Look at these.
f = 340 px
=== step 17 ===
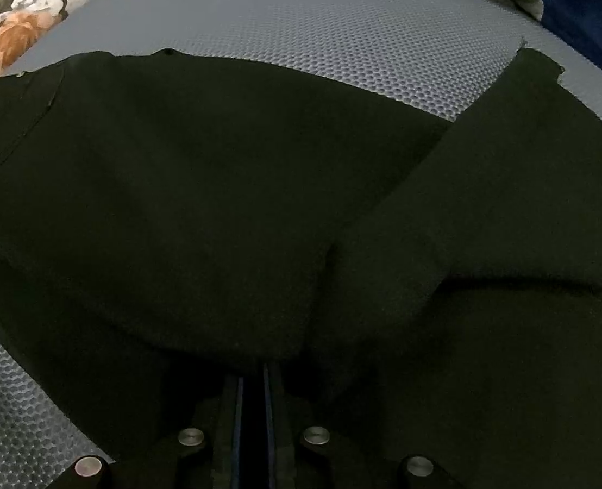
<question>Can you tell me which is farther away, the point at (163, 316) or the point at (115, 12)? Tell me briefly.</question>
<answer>Farther: the point at (115, 12)</answer>
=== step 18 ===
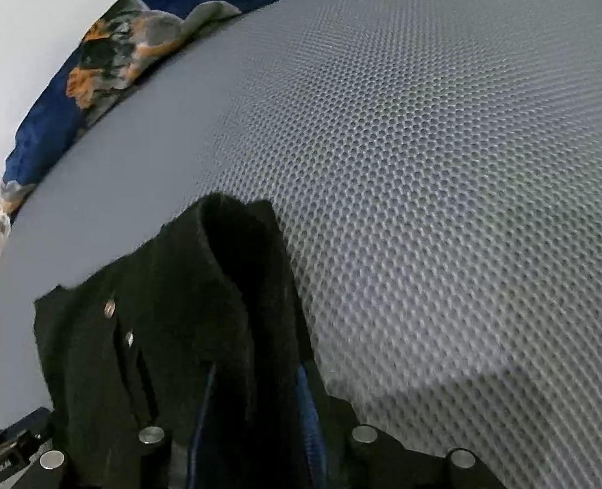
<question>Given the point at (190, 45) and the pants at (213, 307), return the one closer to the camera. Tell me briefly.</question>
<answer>Going with the pants at (213, 307).</answer>
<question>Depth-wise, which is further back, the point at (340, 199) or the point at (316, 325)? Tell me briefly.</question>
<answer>It's the point at (340, 199).</answer>
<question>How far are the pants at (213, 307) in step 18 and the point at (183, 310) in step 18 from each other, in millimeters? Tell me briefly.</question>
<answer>About 18 mm apart.</answer>
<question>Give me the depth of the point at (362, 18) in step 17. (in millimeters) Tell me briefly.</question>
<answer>Approximately 243 mm.</answer>
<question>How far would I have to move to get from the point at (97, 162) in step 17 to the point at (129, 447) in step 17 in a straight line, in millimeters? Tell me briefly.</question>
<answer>~148 mm</answer>
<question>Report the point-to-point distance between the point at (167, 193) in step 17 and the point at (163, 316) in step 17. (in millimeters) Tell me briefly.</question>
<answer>Looks like 57 mm.</answer>
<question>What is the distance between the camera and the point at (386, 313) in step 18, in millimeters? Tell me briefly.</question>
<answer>Somewhere near 146 mm.</answer>
